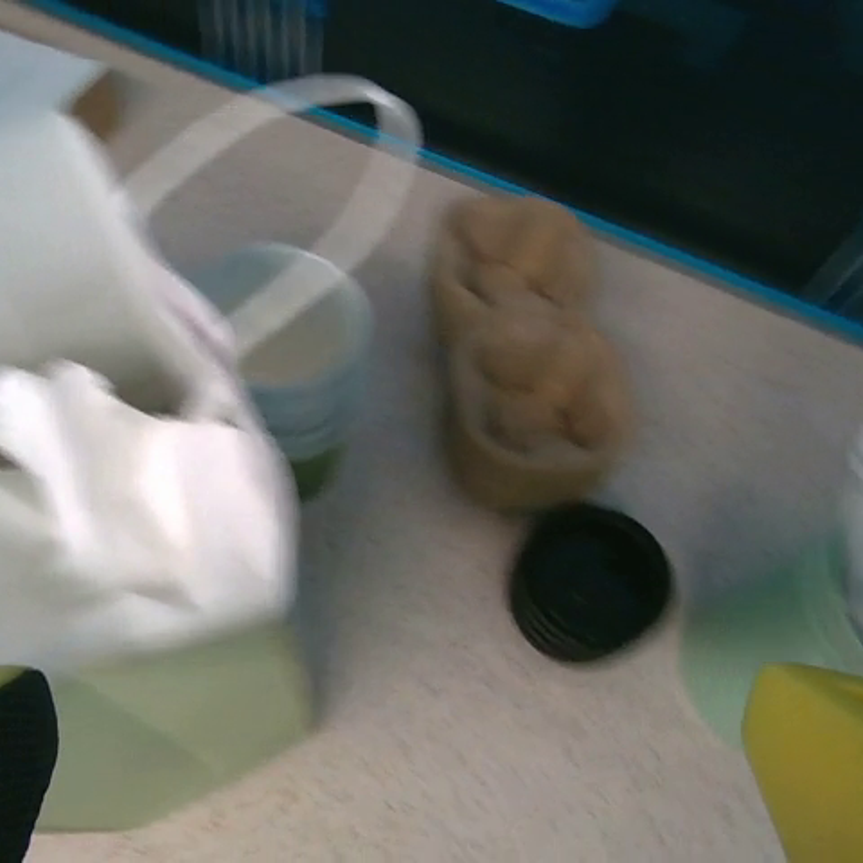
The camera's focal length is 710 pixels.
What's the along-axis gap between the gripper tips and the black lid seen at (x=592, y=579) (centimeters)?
The black lid seen at (x=592, y=579) is 27.4 cm ahead.
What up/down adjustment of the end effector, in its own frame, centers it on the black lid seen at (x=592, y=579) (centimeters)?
The up/down move of the end effector in its own frame that lines it up with the black lid seen at (x=592, y=579) is 19.1 cm down.
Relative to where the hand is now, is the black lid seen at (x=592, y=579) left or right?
Right, that's it.
